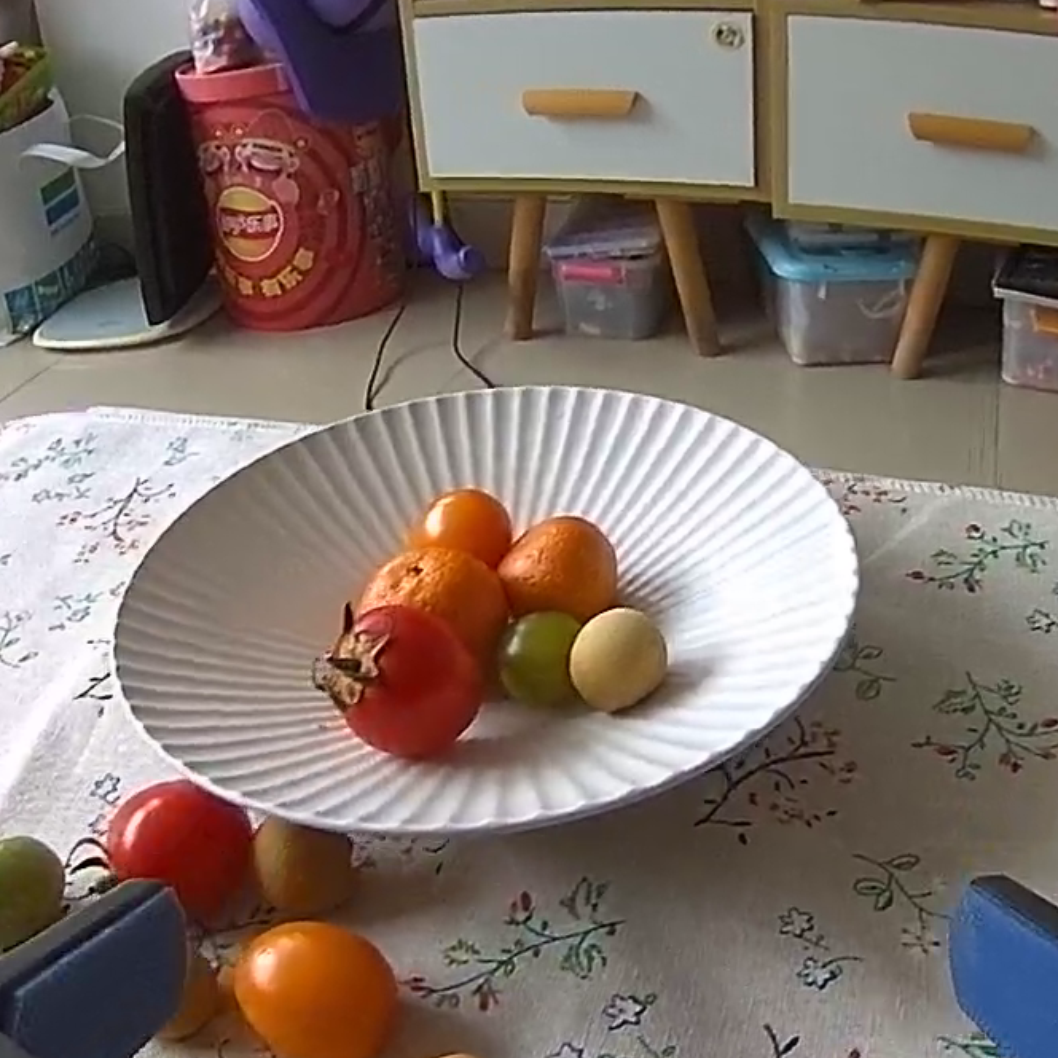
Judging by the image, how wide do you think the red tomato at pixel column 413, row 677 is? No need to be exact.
37 millimeters
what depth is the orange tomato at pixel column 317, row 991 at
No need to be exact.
242 millimeters
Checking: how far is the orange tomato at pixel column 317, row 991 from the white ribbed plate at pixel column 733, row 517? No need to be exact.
194 millimeters
